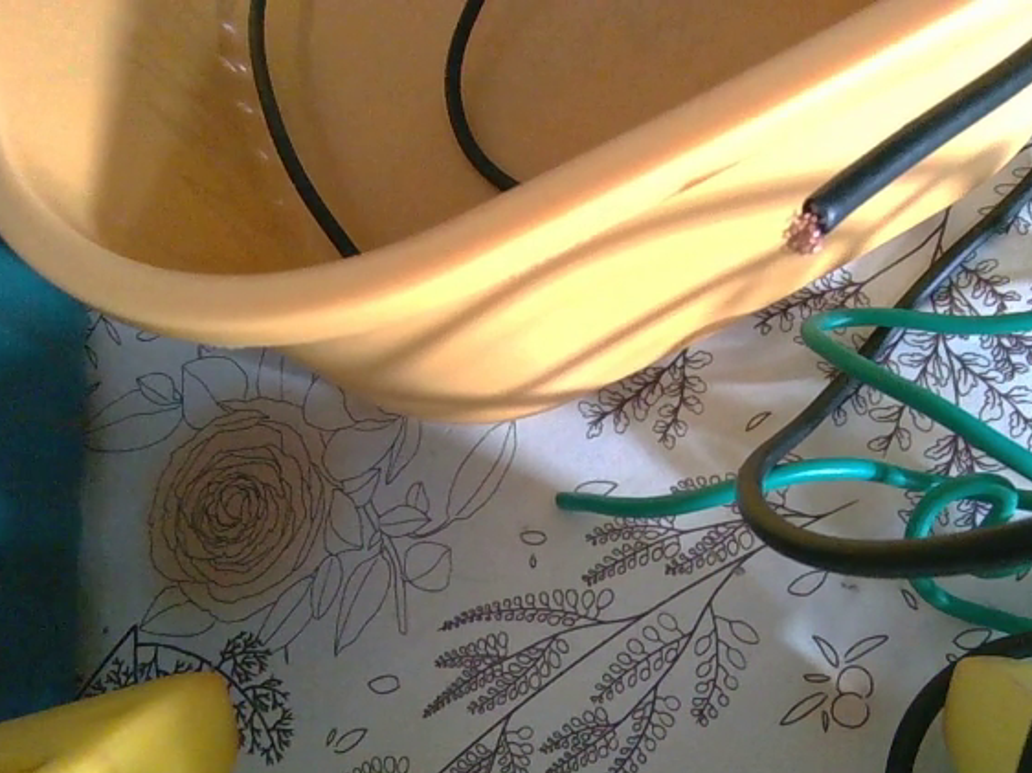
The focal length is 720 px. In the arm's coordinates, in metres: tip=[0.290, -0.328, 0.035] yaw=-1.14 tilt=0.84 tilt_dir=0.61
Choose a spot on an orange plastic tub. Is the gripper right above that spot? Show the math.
Orange plastic tub: at (667, 129)
Going straight down, the gripper lands at: (609, 705)
Offset right in the picture ≈ 0.018 m
Offset up in the picture ≈ 0.044 m
Picture right, in the arm's axes = (cos(yaw), sin(yaw)) = (cos(-1.14), sin(-1.14)) = (0.418, -0.909)
Picture up, in the arm's axes = (-sin(yaw), cos(yaw)) = (0.909, 0.418)
Move = offset right · picture right + offset up · picture up = 0.018 · (0.418, -0.909) + 0.044 · (0.909, 0.418) = (0.048, 0.002) m
Target = tip + move = (0.290, -0.328) + (0.048, 0.002) = (0.338, -0.326) m
Distance to move = √(0.048² + 0.002²) = 0.048 m
Lined up (within 0.02 m)? 0.048 ≥ 0.02, so no
